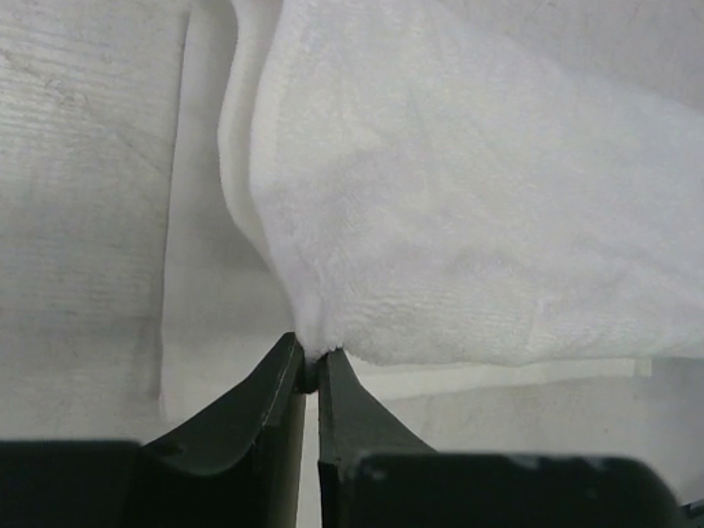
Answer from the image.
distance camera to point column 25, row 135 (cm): 17.4
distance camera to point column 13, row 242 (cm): 17.6
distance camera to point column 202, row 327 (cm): 21.7
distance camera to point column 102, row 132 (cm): 18.7
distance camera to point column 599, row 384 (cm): 39.4
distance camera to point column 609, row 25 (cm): 33.6
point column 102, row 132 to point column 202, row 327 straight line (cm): 8.3
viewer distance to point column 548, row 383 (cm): 35.9
